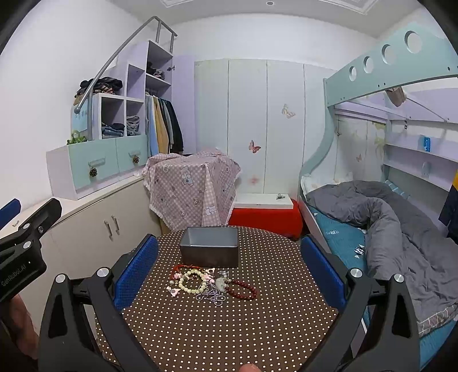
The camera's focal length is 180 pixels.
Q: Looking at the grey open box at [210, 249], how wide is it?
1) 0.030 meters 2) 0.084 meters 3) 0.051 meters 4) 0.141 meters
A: 4
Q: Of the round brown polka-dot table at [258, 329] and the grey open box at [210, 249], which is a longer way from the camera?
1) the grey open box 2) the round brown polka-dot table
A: 1
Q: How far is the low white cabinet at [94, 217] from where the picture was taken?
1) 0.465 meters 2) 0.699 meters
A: 2
